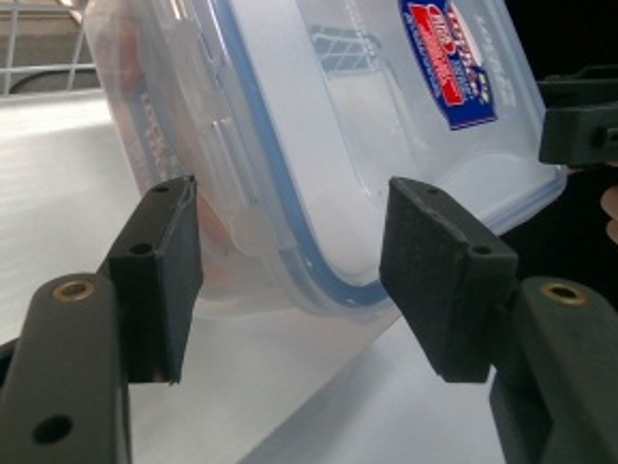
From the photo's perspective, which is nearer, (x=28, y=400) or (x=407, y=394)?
(x=28, y=400)

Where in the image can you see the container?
(321, 131)

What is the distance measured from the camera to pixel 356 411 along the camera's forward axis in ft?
1.35

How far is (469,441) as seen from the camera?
0.46 metres

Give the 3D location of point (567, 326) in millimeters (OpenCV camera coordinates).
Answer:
(36, 13, 68)

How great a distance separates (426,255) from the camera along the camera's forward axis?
92mm

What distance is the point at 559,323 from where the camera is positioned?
0.224 feet

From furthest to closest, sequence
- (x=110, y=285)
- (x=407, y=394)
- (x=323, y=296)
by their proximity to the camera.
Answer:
(x=407, y=394) > (x=323, y=296) > (x=110, y=285)

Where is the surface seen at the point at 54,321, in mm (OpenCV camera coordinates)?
(-36, 13, 62)

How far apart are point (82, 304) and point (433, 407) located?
454 millimetres

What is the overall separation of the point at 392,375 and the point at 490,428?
12.1cm

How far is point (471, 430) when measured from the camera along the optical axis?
1.544 feet

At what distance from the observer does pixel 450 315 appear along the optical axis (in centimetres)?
8.2

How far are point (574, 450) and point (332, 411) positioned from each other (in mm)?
367

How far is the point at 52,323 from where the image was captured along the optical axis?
2.44 inches

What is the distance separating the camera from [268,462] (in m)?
0.34

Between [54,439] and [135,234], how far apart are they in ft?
0.12

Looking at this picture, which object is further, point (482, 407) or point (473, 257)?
point (482, 407)
